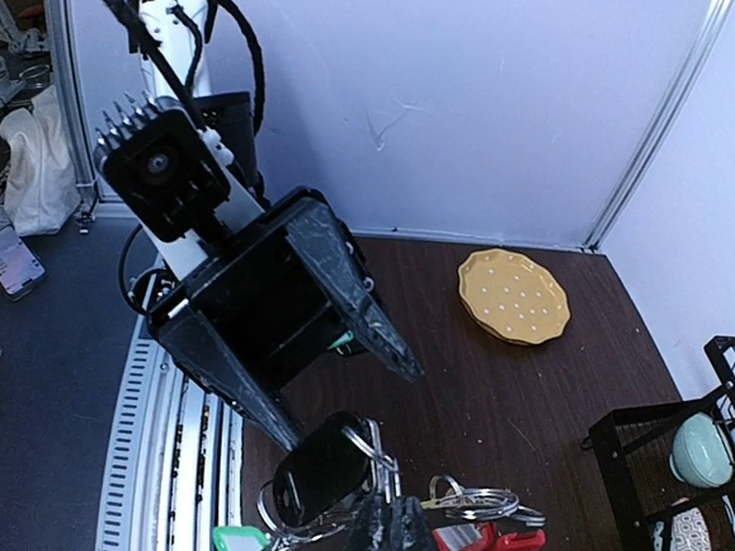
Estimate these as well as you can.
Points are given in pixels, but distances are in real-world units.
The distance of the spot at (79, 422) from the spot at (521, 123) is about 784 mm.
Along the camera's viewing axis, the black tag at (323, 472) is 107 mm out.
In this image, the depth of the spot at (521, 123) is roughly 669 mm.
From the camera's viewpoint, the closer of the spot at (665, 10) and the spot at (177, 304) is the spot at (177, 304).
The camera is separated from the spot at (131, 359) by 487 mm.
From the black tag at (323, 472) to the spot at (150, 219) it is 103 mm.
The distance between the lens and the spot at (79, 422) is 415 mm.
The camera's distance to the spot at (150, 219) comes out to 140 mm.
